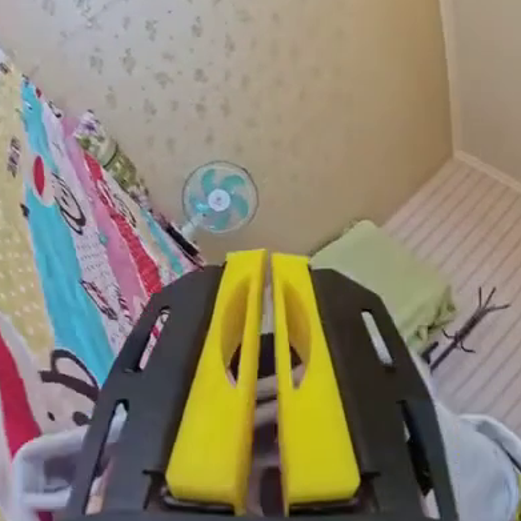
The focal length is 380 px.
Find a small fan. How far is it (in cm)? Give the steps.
Pixel: (216, 195)
Endpoints: (183, 201), (256, 201)
Apparent size = 256 - 183 = 73 px
Real size ≈ 43.5 cm
Depth = focal length · real size / apparent size = 380 · 43.5 / 73 = 226.4 cm
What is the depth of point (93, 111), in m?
1.742
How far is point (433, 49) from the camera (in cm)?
283.6
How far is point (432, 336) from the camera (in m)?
3.043
